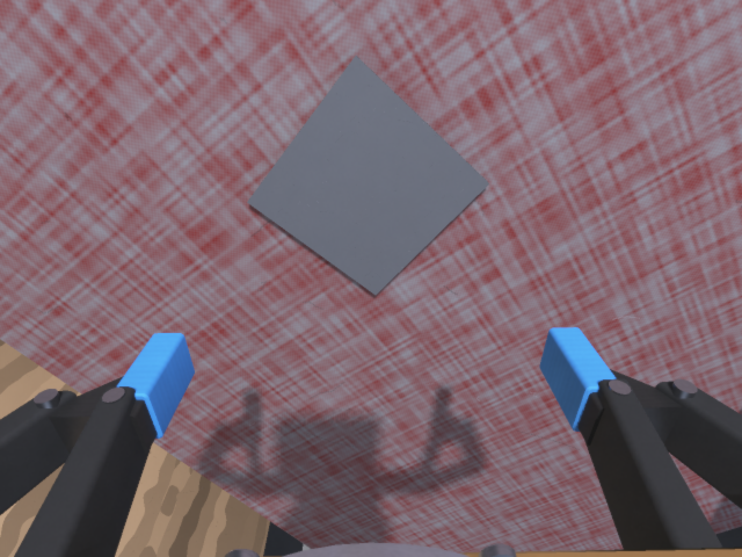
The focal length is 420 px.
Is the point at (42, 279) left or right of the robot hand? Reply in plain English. Left.
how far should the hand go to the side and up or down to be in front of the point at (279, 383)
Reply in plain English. 5.5 cm left and 11.0 cm down, roughly.
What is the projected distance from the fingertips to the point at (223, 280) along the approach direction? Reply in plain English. Roughly 10.1 cm.
